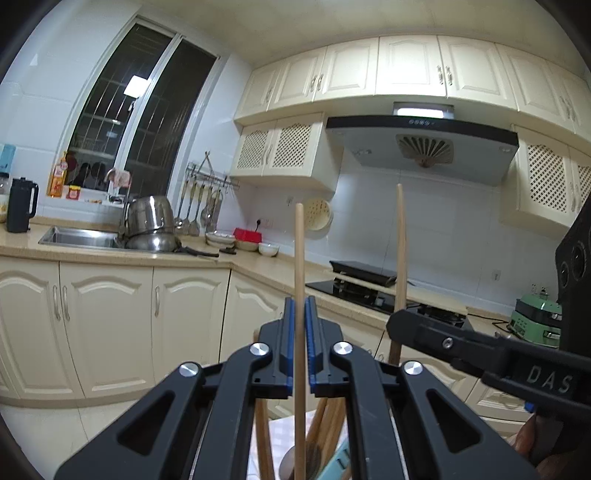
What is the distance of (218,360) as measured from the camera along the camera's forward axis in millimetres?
1205

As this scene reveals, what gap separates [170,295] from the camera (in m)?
0.896

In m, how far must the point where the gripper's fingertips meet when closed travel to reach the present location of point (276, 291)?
0.870

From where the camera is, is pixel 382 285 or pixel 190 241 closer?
pixel 382 285

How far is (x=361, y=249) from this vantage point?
1362 mm

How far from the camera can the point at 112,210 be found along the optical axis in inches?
39.42

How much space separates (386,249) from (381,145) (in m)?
0.596

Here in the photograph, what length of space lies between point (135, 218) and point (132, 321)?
1.688 ft

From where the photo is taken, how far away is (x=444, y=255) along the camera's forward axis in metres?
1.075

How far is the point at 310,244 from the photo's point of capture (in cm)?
157.0

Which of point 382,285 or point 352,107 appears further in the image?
point 352,107

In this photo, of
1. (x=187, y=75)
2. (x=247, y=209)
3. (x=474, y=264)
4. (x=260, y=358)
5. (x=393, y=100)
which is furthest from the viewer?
(x=247, y=209)

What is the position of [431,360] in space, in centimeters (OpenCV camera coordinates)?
(44.5, 37.7, 59.2)

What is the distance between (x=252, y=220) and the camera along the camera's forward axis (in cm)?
190.8

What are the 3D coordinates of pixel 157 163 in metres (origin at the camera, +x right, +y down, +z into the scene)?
(-0.960, -0.573, 1.262)

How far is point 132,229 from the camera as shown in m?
0.930

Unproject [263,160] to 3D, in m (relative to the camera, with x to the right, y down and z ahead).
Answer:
(-0.230, -0.591, 1.461)

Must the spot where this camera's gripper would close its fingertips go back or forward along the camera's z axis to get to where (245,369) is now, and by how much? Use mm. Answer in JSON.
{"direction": "back", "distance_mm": 62}

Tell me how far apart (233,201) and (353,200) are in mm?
945

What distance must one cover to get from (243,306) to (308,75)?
1.433 m

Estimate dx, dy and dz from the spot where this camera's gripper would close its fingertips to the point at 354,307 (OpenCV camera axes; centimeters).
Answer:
(20.7, 18.6, 66.2)

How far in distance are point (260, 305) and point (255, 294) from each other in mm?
60

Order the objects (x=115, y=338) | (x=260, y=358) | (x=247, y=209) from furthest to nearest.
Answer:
1. (x=247, y=209)
2. (x=115, y=338)
3. (x=260, y=358)

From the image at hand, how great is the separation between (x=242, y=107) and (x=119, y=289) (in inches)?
59.97

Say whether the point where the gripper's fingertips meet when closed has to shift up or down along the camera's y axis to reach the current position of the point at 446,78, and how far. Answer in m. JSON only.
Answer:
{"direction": "up", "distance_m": 0.848}

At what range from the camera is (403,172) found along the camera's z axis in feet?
4.041

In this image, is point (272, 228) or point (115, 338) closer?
point (115, 338)
